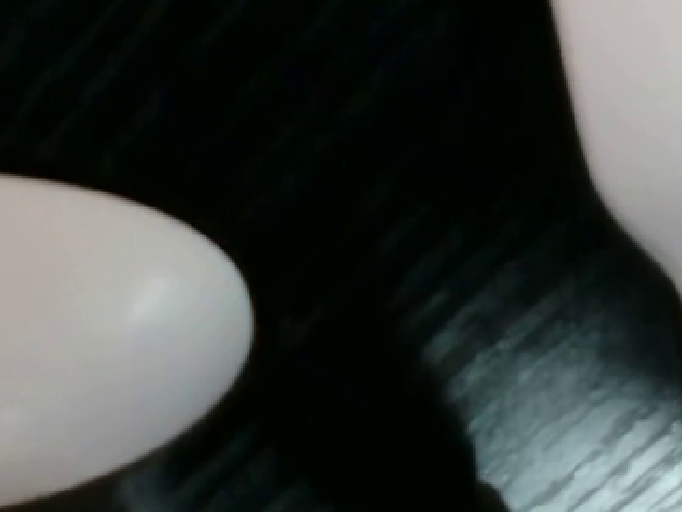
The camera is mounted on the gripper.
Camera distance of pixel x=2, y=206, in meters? Around 0.092 m
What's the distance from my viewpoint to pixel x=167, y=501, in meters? Around 0.112 m
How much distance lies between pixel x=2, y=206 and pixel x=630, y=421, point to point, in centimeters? Around 6.3 cm
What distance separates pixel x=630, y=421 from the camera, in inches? Around 4.4 in
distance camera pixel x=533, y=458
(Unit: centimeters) Around 11.3 cm
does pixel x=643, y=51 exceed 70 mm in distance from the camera Yes
